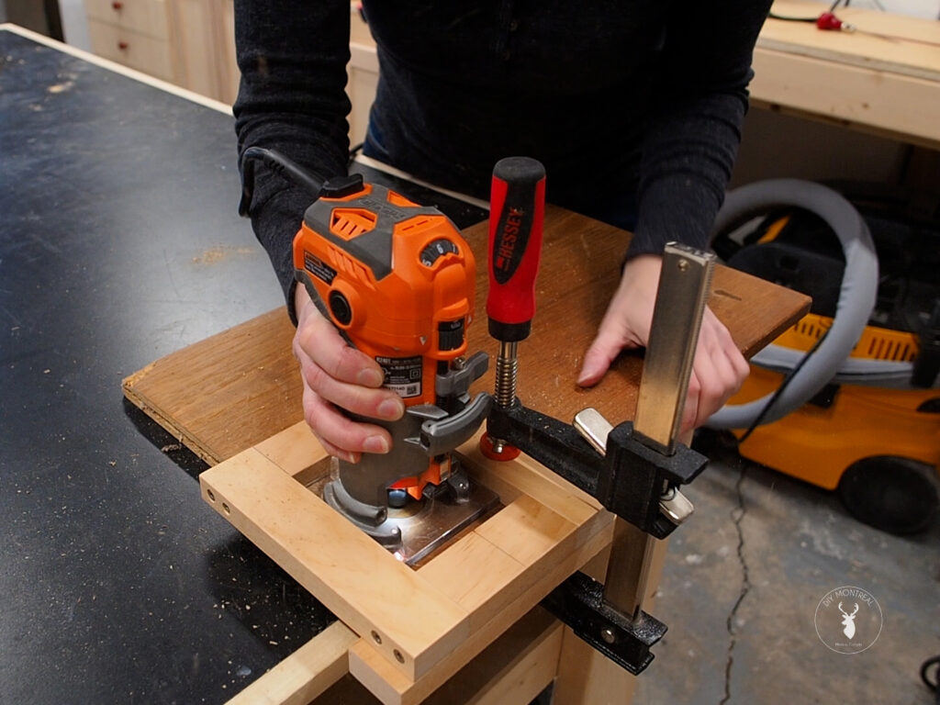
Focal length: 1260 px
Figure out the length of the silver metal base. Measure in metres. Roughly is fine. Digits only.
0.11
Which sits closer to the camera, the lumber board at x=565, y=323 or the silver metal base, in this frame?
silver metal base
